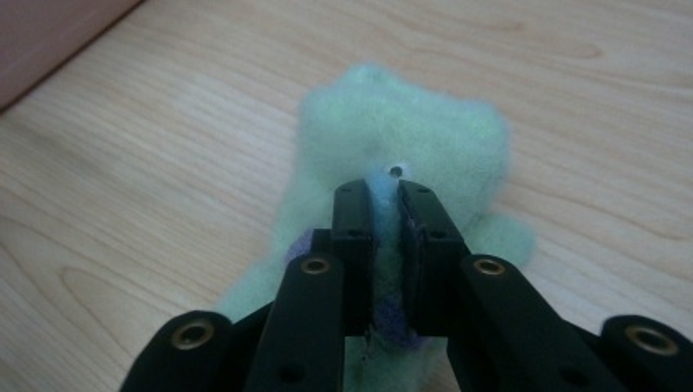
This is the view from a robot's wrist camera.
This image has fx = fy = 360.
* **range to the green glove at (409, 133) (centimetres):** 9
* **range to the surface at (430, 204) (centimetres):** 8
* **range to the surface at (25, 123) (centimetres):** 17
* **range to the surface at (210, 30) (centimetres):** 20
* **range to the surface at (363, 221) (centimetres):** 7
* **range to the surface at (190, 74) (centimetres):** 19
